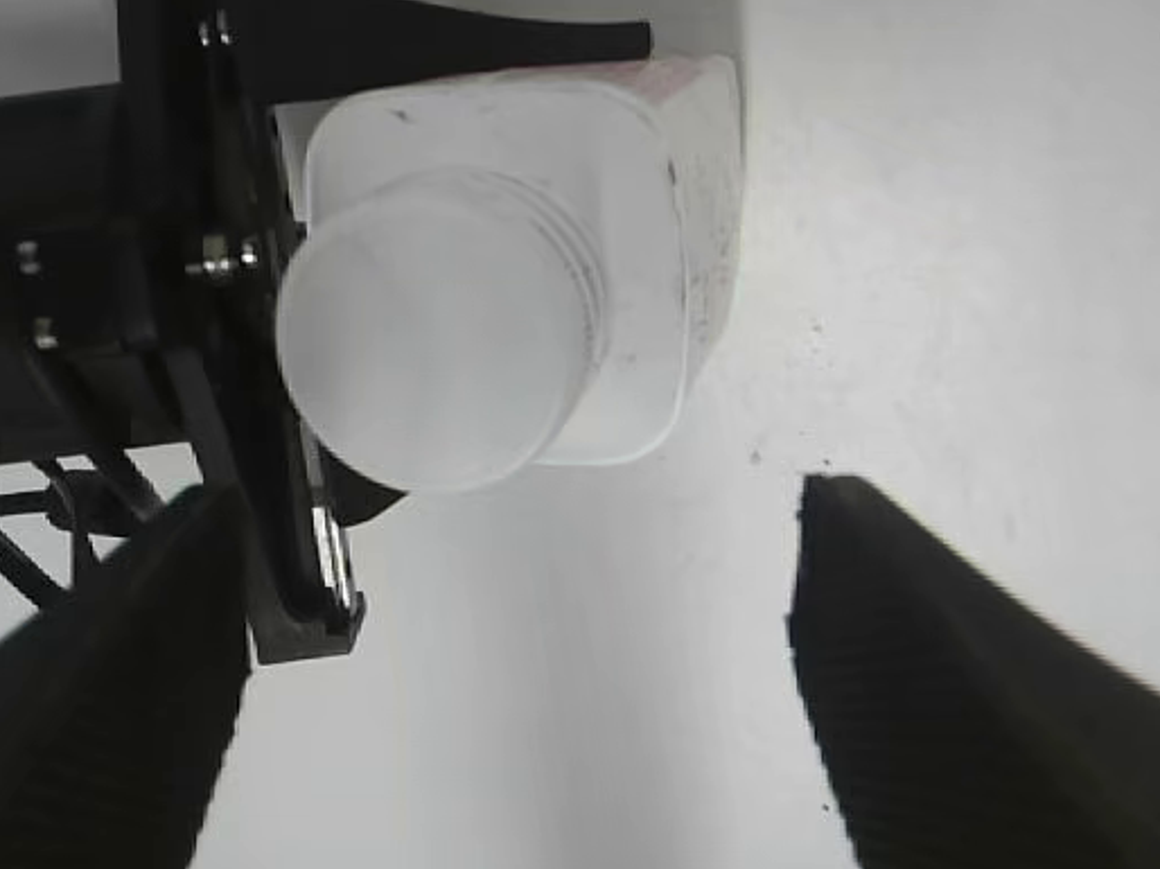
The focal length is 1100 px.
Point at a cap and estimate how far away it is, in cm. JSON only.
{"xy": [434, 328], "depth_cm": 14.3}
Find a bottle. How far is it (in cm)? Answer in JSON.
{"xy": [653, 260], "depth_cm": 16.1}
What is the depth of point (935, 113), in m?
0.233
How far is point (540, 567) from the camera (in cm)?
30.9
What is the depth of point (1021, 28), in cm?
22.3
